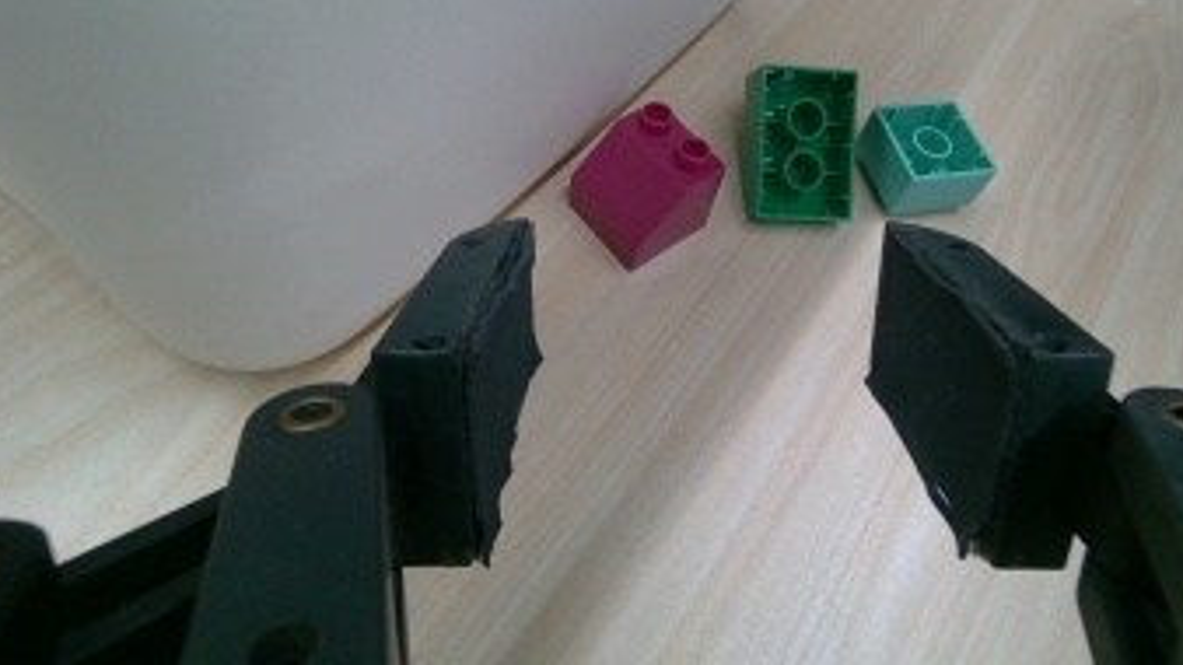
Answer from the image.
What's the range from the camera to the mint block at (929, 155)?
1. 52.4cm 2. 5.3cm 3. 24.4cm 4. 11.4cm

3.

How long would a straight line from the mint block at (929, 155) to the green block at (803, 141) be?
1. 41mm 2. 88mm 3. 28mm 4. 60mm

1.

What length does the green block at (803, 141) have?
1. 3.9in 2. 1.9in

2.

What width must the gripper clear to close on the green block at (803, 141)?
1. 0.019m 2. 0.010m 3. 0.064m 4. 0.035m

4.

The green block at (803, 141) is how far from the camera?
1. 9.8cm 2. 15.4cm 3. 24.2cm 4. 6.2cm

3.

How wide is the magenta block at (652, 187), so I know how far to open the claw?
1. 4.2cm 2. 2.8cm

1.

